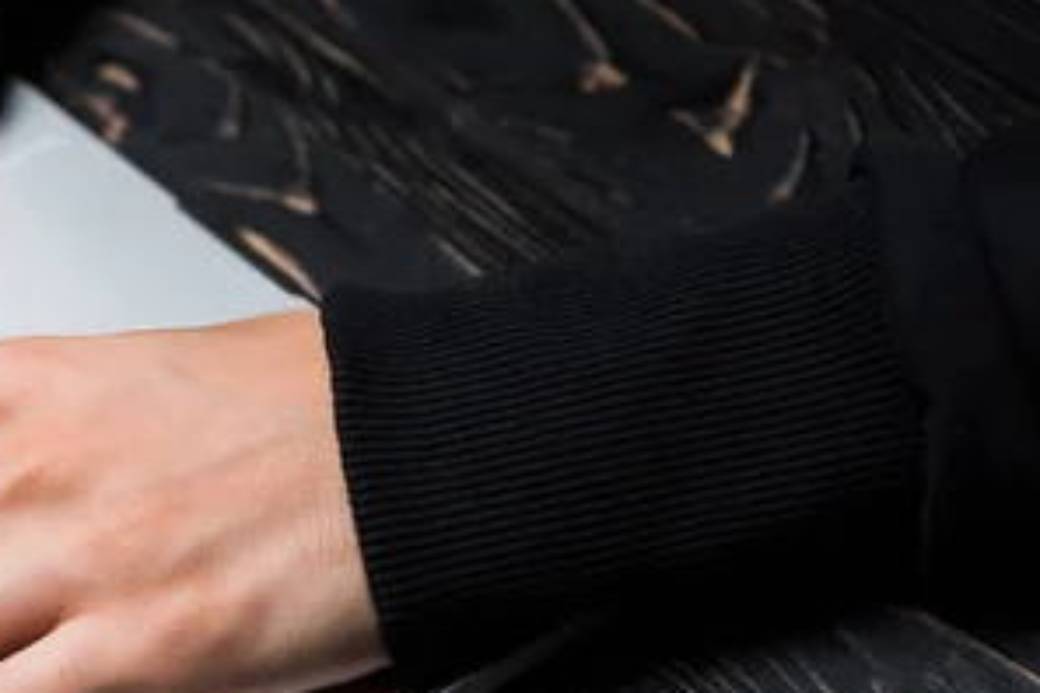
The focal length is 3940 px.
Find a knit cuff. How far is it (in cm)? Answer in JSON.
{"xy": [632, 435], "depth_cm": 74.6}
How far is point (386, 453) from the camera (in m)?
0.750
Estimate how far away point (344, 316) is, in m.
0.769
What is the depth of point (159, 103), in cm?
89.6
